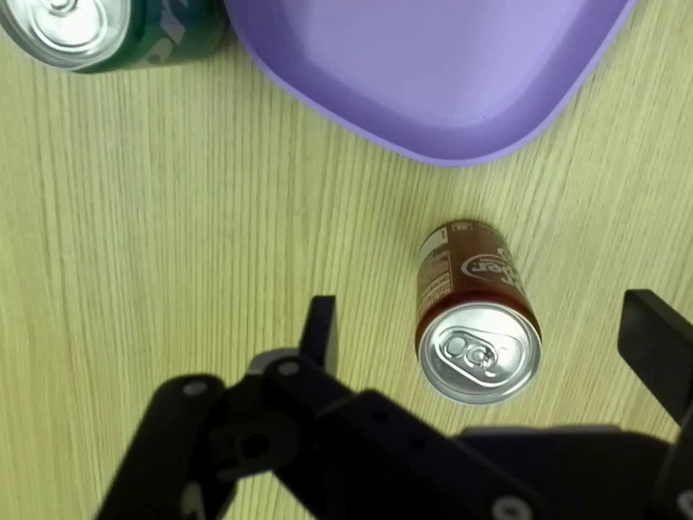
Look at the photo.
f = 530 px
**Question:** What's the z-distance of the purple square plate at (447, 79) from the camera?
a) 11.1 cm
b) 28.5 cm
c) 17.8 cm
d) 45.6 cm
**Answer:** b) 28.5 cm

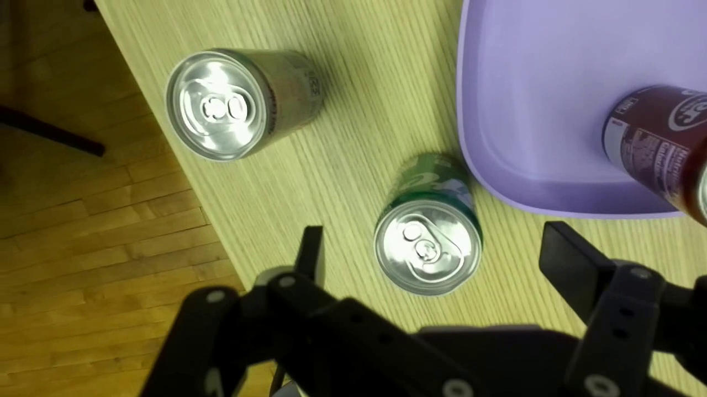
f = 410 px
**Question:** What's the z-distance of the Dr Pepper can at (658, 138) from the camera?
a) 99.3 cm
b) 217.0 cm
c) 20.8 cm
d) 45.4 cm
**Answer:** c) 20.8 cm

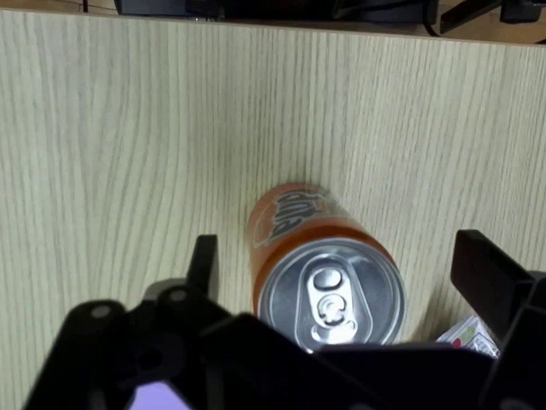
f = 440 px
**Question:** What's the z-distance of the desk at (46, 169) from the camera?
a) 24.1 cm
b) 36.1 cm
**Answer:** a) 24.1 cm

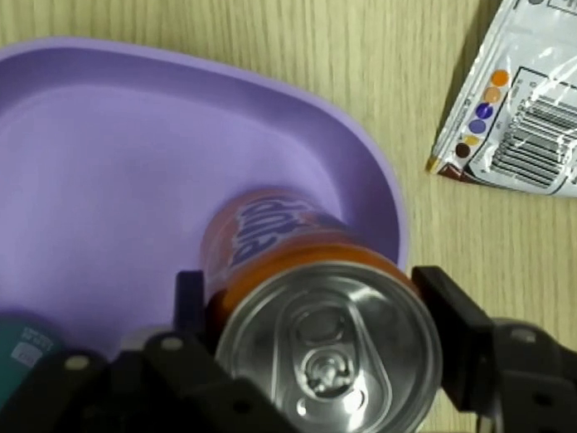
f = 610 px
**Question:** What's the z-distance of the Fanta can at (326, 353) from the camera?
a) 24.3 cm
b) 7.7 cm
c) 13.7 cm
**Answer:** c) 13.7 cm

